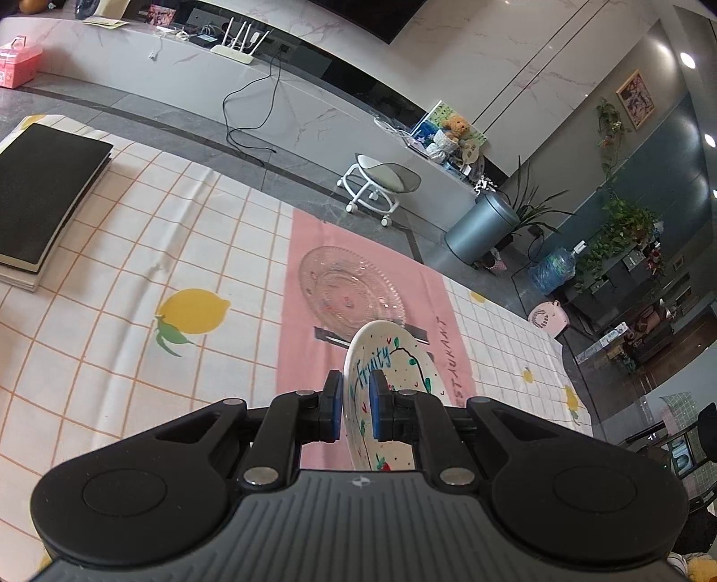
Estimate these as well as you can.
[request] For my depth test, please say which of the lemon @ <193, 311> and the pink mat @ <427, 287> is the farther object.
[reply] the pink mat
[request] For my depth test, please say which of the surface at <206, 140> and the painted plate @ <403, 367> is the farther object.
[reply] the surface at <206, 140>
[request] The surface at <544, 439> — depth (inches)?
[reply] around 2.6 inches
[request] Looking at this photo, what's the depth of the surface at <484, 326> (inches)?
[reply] around 22.4 inches
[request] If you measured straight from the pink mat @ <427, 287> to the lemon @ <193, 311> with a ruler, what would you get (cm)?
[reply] around 36.6 centimetres
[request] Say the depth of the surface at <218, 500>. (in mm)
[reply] around 49 millimetres
